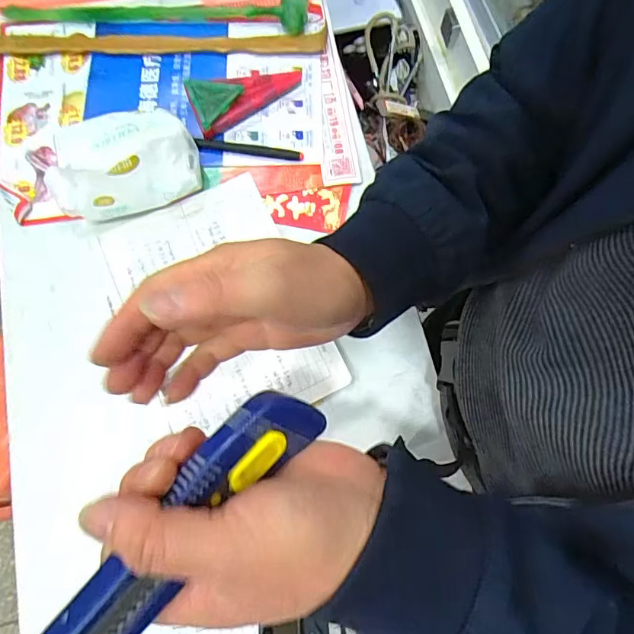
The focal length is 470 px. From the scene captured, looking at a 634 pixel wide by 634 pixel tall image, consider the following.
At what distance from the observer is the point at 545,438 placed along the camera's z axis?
0.243m

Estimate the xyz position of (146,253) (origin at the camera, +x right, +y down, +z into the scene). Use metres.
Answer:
(-0.183, -0.069, 0.506)

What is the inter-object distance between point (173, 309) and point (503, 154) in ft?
0.694

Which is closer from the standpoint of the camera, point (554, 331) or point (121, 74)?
point (554, 331)

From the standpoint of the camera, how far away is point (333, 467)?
0.222 metres

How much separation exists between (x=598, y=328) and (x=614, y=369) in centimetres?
2.1

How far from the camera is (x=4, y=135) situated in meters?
0.532

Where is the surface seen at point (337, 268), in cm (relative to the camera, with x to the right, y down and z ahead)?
(1.1, -2.6, 24.5)

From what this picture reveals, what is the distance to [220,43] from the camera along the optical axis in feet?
1.822

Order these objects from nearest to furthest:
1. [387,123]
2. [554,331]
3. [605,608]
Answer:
[605,608], [554,331], [387,123]

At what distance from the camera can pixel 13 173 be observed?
1.710ft

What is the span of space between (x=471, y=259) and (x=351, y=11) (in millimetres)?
663

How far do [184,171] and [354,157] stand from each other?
7.68 inches

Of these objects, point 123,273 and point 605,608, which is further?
point 123,273

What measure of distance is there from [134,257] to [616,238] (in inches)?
17.53

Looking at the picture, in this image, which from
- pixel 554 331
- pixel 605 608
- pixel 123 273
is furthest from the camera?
pixel 123 273

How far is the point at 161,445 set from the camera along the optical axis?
9.00 inches

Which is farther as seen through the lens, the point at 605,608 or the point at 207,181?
the point at 207,181

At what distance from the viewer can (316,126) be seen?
1.804ft

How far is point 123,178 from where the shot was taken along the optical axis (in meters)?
0.468

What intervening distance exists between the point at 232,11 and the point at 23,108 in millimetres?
275

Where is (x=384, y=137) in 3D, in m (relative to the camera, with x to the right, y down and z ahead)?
(0.103, -0.273, 0.694)

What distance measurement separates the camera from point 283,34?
0.565m
